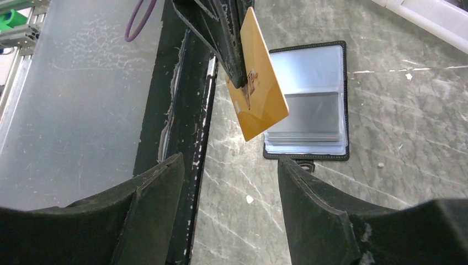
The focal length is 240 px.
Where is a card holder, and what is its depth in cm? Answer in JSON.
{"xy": [307, 137], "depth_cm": 29.2}
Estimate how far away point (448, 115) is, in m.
0.258
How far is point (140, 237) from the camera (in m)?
0.086
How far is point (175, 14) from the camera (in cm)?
43.5
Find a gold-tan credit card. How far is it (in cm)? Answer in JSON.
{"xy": [259, 100], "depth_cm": 13.1}
